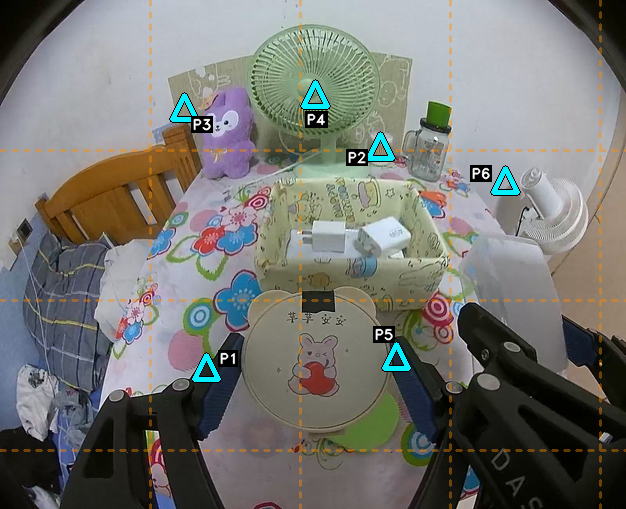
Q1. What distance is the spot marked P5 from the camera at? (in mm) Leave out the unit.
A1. 106

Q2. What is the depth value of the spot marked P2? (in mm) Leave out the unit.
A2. 494

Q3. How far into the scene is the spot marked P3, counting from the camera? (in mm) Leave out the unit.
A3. 445

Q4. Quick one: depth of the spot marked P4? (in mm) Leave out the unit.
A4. 292

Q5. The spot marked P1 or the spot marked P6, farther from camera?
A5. spot marked P6

